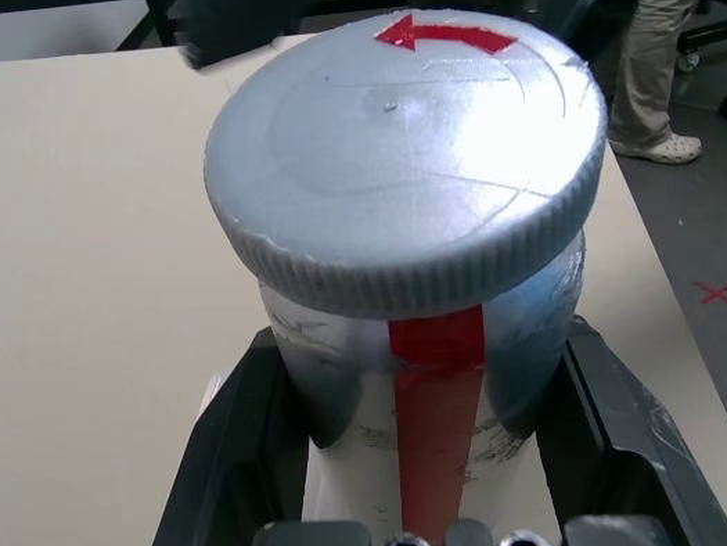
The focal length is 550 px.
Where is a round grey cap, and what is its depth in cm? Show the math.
Location: (406, 165)
Endpoints: (205, 164), (600, 164)
Apparent span = 600 − 205 = 395 px
True span ≈ 5.0 cm
Depth = focal length × true span / apparent span = 550 × 5.0 / 395 = 7.0 cm
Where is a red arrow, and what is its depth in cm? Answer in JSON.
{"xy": [402, 33], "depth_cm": 8.3}
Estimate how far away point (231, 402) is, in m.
0.089
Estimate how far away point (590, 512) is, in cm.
8.4
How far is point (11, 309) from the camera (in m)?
0.369
